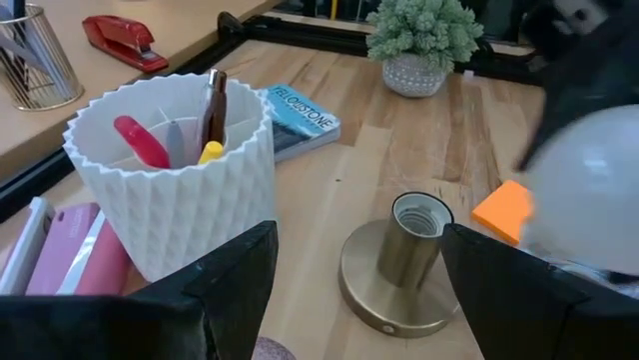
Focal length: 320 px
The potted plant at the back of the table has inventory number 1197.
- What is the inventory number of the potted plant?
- Number 1197
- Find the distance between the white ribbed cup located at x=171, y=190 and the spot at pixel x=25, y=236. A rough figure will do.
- 159 mm
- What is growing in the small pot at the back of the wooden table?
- Plant
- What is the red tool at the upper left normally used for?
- It is a stapler, used for fastening sheets of paper together.
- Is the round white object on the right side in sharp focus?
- No, it looks blurry compared with the things on the table.
